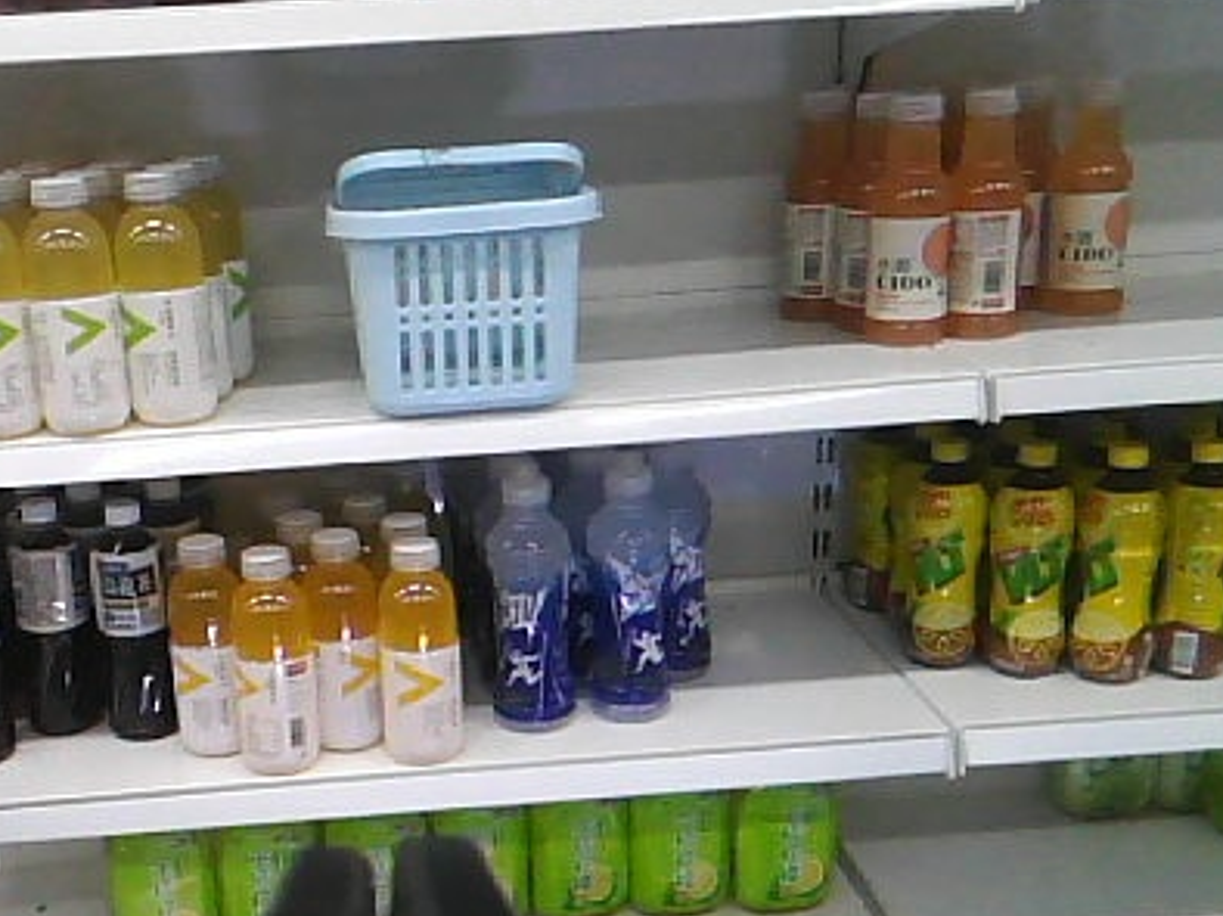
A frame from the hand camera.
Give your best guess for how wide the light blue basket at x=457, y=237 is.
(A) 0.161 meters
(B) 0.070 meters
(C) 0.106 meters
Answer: A
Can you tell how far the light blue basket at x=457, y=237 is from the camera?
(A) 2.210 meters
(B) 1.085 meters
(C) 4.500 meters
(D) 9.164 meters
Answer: B
